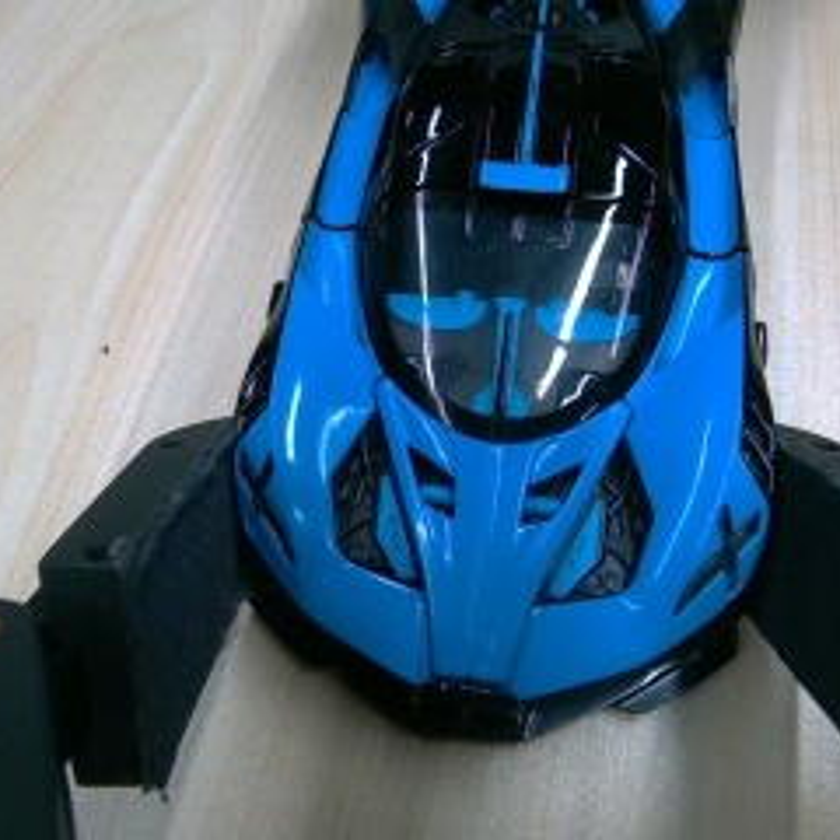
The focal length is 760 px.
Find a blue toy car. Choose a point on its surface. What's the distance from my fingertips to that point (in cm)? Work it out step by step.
Where the fingertips would meet: pixel (485, 470), depth ≈ 11.4 cm
Blue toy car: pixel (505, 446), depth ≈ 8.4 cm
Ahead = object depth - fingertip depth = 8.4 - 11.4 = -3.0 cm
Right of the fingertips ≈ 0.0 cm
Down from the fingertips ≈ -0.5 cm
Distance = sqrt(ahead^2 + right^2 + down^2) = sqrt((-3.0)^2 + 0.0^2 + (-0.5)^2) = 3.0 cm
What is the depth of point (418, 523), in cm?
8.2
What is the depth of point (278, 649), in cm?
10.5
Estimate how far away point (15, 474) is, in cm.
12.2
